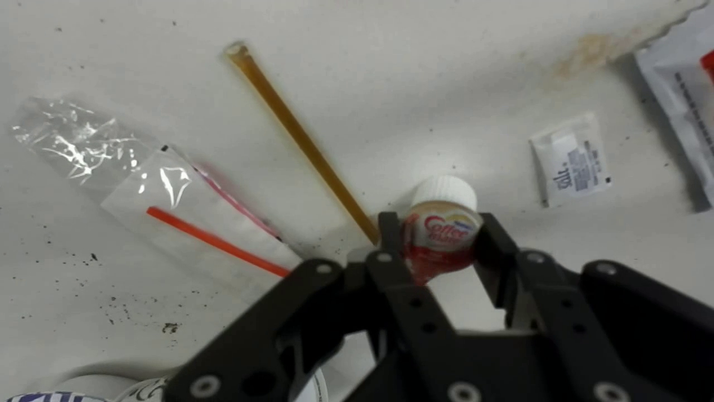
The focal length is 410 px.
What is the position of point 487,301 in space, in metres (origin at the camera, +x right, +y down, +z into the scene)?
(0.069, 0.053, 0.222)

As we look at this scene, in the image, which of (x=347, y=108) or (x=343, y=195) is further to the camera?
(x=343, y=195)

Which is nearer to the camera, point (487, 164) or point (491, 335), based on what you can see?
point (491, 335)

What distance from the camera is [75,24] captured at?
5.93 inches

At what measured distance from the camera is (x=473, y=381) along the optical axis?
0.071m

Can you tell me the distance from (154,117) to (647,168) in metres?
0.204

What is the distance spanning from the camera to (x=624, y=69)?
14.5 centimetres

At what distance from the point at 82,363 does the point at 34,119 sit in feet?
0.658

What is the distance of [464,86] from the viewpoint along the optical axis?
0.153 m

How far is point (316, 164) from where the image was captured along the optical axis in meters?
0.179

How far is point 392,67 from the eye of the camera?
0.151m

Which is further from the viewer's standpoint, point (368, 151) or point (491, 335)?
point (368, 151)

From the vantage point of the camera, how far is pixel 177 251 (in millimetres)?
201

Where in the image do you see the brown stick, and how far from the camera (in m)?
[304, 139], 0.172 m

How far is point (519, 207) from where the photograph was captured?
184 mm

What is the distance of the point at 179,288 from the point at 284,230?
0.271 feet

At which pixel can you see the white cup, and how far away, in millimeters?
[104, 384], 279 millimeters

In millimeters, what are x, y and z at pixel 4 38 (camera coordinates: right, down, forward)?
(-135, -62, 156)

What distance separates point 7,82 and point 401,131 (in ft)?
0.528
